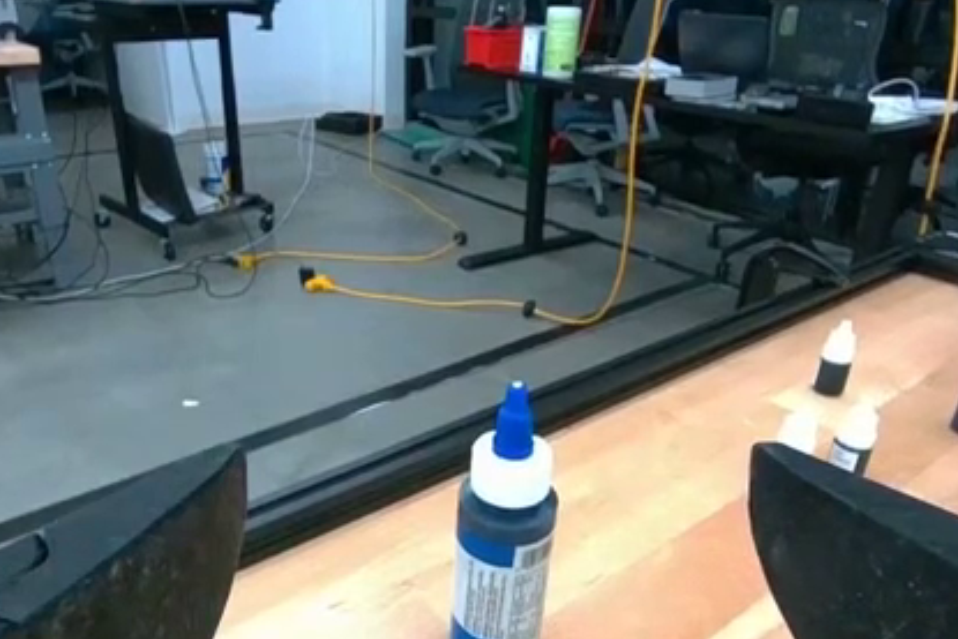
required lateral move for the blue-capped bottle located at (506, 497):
right
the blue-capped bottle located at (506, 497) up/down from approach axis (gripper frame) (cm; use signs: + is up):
-7.3
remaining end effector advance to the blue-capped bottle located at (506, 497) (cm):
11.7
